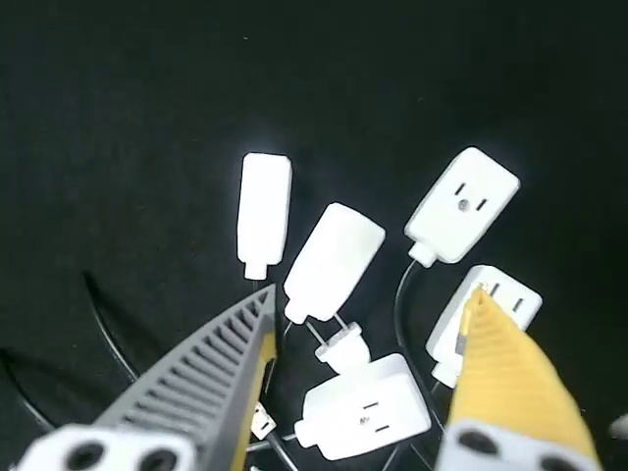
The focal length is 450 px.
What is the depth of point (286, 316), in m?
0.203
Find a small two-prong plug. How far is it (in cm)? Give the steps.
Position in the image: (339, 342)
Endpoints: (316, 350), (361, 337)
Size in pixels = sqrt((361 - 316)^2 + (350 - 337)^2) = 47 px
Physical size: about 2.2 cm
Depth = focal length * physical size / size in pixels = 450 * 2.2 / 47 = 21.1 cm
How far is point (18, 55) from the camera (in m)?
0.240
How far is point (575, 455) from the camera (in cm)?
7.1
